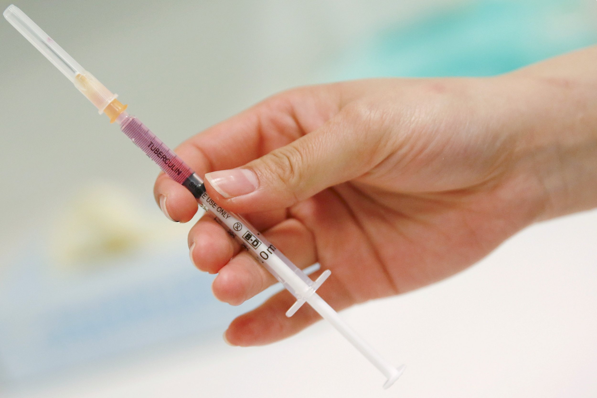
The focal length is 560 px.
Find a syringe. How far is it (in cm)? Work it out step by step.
Location: (197, 190)
Opposite edges: (6, 11), (397, 378)
Size in pixels = √((397 - 6)² + (378 - 11)²) = 536 px
Actual size ≈ 17.0 cm
Distance = focal length × actual size / size in pixels = 560 × 17.0 / 536 = 17.8 cm
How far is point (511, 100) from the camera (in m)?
0.207
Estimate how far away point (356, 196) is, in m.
0.228
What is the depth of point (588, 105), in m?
0.217
